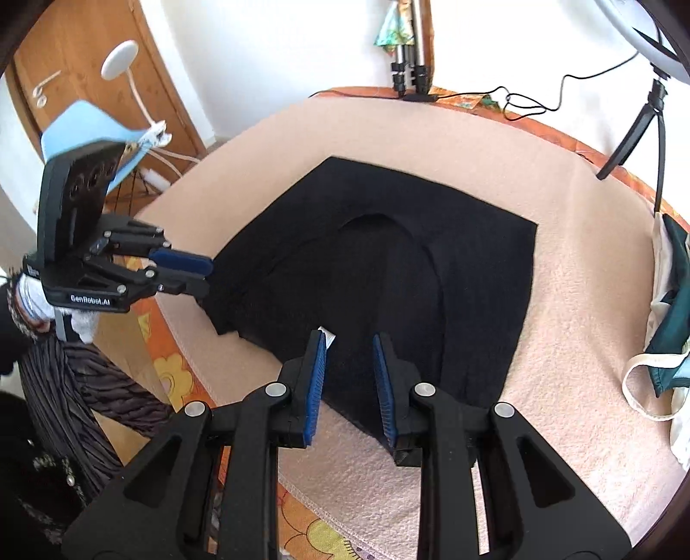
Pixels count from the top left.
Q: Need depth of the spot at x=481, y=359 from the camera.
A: About 149 millimetres.
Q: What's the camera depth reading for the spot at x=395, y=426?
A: About 65 millimetres.
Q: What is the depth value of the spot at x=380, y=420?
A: About 140 millimetres.
